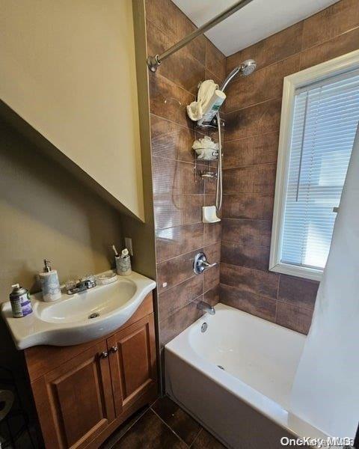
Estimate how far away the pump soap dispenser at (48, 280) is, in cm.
100.1
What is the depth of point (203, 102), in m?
1.234
